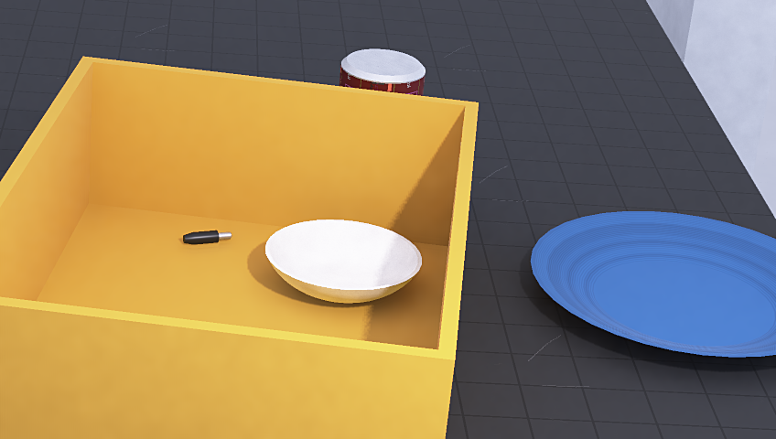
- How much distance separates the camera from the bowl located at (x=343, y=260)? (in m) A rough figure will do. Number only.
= 1.4
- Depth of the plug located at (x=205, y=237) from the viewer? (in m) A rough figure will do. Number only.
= 1.4
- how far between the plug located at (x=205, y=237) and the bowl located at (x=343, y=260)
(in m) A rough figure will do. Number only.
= 0.1
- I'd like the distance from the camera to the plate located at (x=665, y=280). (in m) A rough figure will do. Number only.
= 1.4
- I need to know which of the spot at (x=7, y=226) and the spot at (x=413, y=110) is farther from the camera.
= spot at (x=413, y=110)
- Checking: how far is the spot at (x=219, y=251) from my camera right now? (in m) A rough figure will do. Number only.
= 1.4
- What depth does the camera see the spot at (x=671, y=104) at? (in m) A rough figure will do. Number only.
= 1.8
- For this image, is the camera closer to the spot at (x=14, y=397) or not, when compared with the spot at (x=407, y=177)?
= yep
